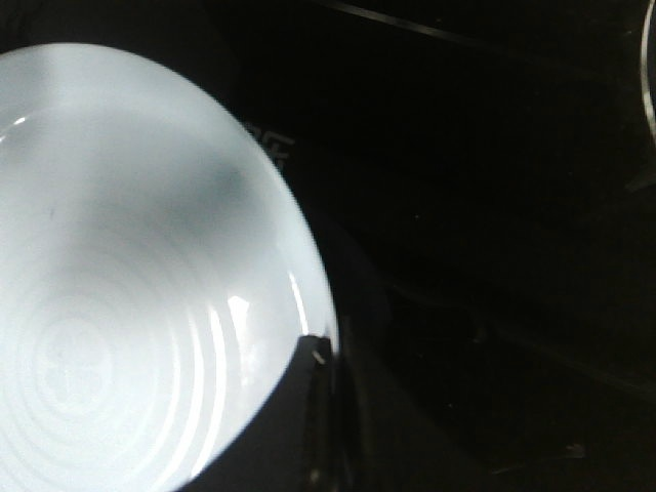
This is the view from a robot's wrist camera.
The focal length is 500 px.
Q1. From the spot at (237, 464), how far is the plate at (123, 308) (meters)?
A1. About 0.085 m.

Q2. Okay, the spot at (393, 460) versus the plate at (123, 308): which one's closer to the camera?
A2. The spot at (393, 460).

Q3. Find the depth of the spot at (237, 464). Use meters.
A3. About 0.067 m.

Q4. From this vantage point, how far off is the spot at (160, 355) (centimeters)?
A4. About 13.8 cm.

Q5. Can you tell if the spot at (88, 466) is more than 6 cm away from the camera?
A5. Yes.

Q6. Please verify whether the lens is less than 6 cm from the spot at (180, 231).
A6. No.

